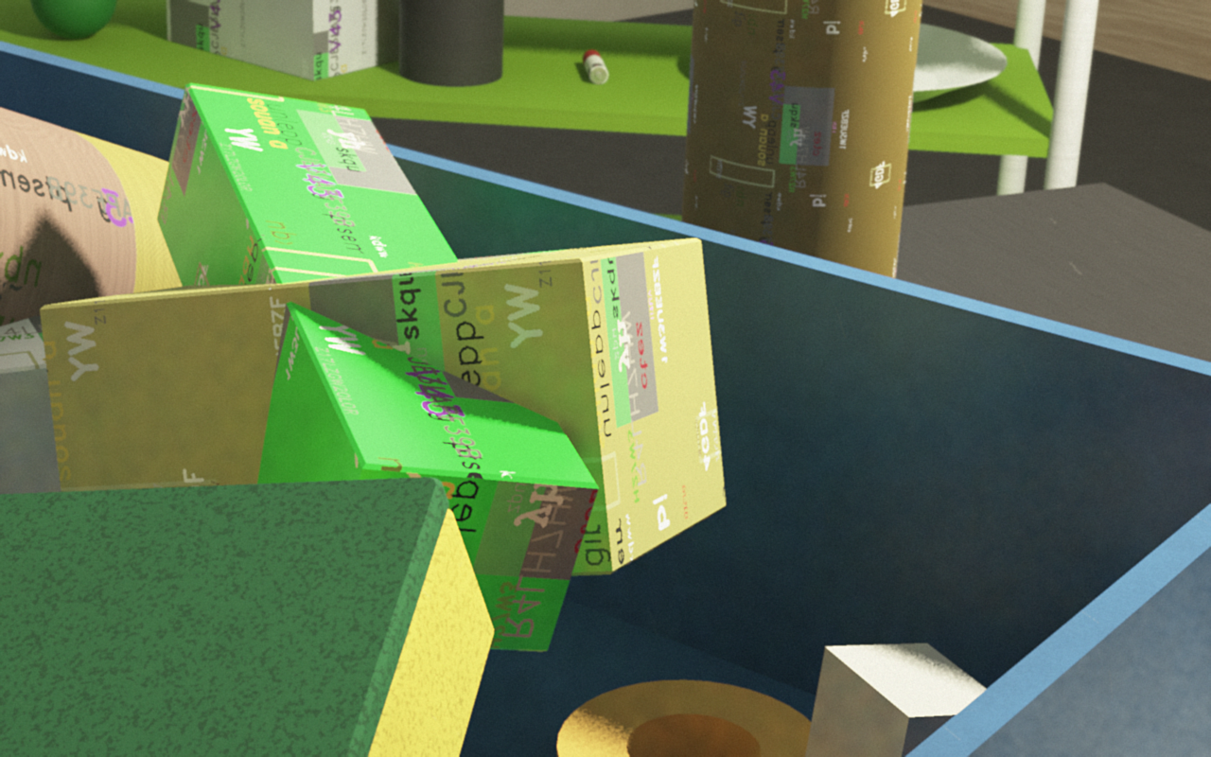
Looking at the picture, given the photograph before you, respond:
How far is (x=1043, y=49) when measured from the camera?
405.9 cm

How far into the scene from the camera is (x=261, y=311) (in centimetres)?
48.2

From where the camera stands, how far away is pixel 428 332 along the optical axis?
0.470m

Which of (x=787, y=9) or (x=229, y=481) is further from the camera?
(x=787, y=9)

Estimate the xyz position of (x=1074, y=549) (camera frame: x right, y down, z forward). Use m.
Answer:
(0.112, 0.041, 0.542)

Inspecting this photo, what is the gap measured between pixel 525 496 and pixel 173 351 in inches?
3.84

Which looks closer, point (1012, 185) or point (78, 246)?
point (78, 246)

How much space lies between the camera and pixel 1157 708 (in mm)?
426

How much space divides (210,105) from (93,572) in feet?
0.700

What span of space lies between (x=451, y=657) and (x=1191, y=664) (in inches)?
5.83

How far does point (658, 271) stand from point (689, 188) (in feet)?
0.913

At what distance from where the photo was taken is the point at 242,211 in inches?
20.46

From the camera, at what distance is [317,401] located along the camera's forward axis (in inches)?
17.85

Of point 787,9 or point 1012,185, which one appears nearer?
point 787,9

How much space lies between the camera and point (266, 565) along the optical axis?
377 millimetres

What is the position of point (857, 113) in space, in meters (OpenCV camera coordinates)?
(0.082, -0.087, 0.744)

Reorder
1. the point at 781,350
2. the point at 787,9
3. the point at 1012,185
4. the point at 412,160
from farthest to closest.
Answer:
the point at 1012,185 > the point at 787,9 > the point at 412,160 > the point at 781,350

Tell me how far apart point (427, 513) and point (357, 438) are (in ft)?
0.188

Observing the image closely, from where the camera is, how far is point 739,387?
588mm

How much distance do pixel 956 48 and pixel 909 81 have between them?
1.072 metres

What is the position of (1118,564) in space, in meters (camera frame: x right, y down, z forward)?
(0.121, 0.044, 0.535)

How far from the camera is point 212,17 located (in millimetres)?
1751

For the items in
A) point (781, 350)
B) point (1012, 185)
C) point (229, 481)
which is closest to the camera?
point (229, 481)
